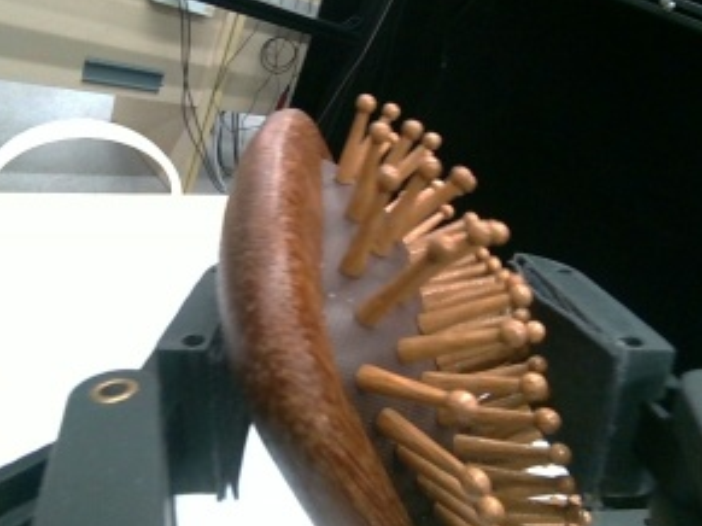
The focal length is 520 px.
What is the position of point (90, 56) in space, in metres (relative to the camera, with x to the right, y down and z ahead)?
(-0.649, -0.514, 1.267)

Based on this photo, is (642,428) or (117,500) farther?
(642,428)

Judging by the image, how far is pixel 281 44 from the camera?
61.91 inches

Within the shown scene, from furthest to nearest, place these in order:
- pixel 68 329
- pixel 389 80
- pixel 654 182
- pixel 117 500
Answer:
1. pixel 389 80
2. pixel 654 182
3. pixel 68 329
4. pixel 117 500

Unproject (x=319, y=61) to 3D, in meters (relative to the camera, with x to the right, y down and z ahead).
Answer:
(-0.083, -0.525, 1.359)

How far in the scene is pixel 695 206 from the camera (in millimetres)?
1070

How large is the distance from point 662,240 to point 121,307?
1128mm

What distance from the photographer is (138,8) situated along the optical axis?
1255 mm

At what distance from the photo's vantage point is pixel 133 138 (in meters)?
0.23

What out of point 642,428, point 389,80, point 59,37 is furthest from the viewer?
point 389,80

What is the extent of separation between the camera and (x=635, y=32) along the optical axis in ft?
3.58

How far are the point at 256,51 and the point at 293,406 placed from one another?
1.63 meters

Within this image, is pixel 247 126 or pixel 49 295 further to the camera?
pixel 247 126

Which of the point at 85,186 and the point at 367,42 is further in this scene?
the point at 85,186

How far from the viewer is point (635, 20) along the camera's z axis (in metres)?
1.09

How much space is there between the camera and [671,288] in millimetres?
1122

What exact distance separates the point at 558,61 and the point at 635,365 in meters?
1.32

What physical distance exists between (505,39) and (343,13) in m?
0.41

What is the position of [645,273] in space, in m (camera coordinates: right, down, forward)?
(0.638, 0.024, 1.158)

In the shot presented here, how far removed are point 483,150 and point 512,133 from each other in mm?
88

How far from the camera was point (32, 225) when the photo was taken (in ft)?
1.23

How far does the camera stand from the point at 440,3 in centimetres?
137.5

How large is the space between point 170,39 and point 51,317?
1255mm
